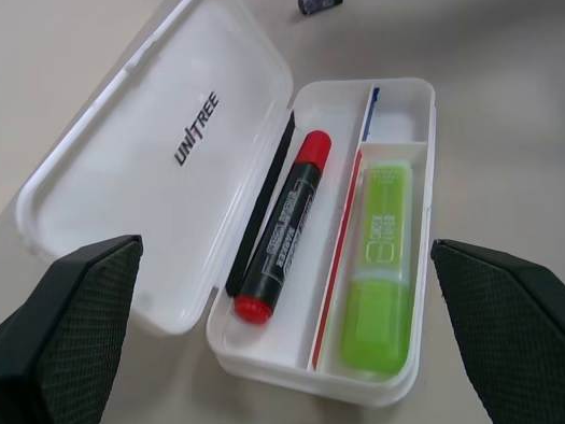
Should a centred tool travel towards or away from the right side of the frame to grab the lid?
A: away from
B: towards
A
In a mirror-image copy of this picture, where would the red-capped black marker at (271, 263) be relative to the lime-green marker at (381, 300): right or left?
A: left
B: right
B
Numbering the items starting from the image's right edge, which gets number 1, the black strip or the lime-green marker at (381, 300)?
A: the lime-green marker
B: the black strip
A
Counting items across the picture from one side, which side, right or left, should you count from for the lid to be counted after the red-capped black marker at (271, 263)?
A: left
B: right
B
